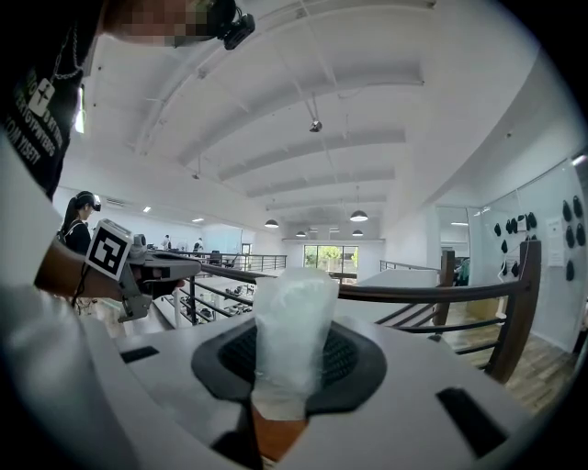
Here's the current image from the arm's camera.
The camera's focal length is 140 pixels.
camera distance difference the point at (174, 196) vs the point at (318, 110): 1.58 m.
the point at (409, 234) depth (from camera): 3.08 m.
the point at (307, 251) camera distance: 7.50 m.
